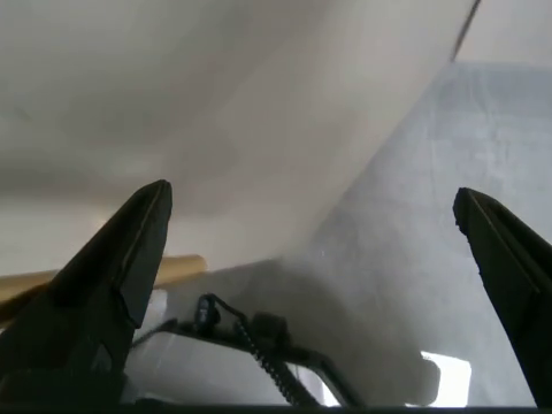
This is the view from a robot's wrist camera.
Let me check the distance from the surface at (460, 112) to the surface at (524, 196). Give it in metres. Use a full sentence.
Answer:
The Euclidean distance from the surface at (460, 112) to the surface at (524, 196) measures 0.178 m.
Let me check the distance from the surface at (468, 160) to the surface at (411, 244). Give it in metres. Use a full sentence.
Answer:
The Euclidean distance from the surface at (468, 160) to the surface at (411, 244) measures 0.176 m.
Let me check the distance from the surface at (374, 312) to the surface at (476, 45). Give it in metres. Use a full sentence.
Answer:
The Euclidean distance from the surface at (374, 312) to the surface at (476, 45) measures 0.460 m.
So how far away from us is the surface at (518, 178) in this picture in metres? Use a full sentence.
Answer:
In this image, the depth of the surface at (518, 178) is roughly 0.617 m.
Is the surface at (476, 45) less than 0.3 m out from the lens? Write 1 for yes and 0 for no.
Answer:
0
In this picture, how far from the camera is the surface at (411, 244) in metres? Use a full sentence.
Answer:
The distance from the camera to the surface at (411, 244) is 0.665 m.
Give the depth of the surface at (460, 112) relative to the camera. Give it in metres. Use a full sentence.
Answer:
The camera's distance to the surface at (460, 112) comes out to 0.641 m.
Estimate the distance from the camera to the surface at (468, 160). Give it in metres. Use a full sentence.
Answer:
The camera depth at the surface at (468, 160) is 0.639 m.
